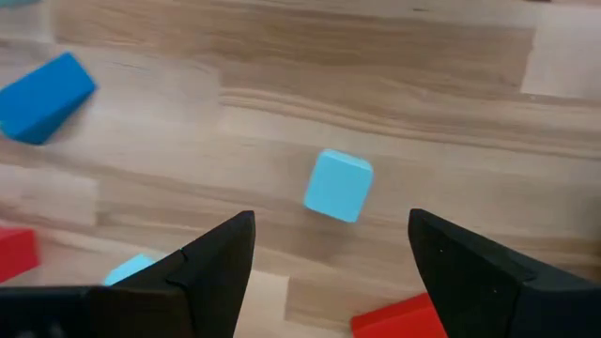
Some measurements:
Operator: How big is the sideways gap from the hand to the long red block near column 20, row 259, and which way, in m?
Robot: 0.218 m to the left
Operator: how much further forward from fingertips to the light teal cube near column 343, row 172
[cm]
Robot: around 4.8 cm
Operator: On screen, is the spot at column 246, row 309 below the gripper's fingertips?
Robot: yes
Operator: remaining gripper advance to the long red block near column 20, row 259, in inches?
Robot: around 3.3 in
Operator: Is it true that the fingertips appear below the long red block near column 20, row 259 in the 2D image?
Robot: no
